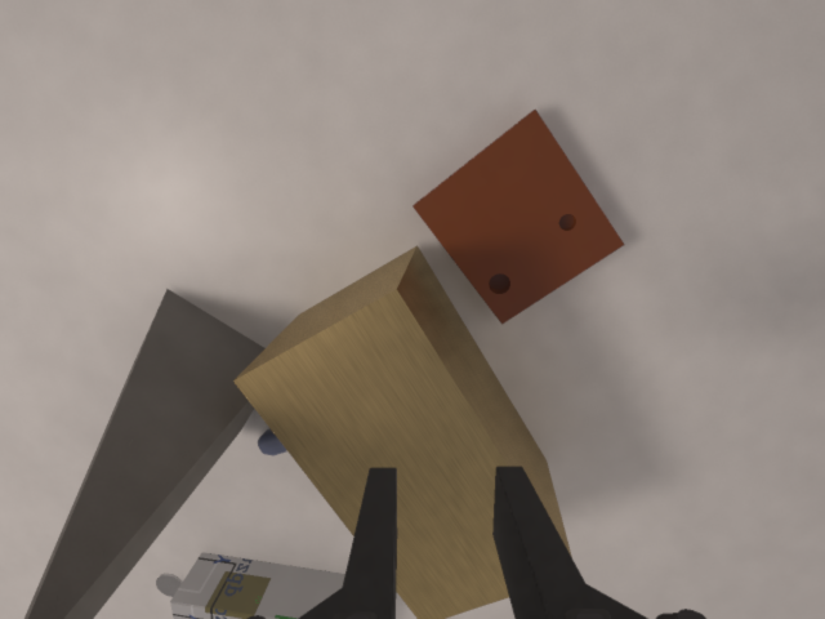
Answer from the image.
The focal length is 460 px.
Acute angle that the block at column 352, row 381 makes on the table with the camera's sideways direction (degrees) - 59 degrees
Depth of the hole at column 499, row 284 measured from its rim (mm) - 8 millimetres
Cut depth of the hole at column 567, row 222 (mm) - 5 millimetres
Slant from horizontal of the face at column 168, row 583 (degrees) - 1 degree
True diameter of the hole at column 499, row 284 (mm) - 11 millimetres
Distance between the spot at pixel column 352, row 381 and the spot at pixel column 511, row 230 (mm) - 104 millimetres
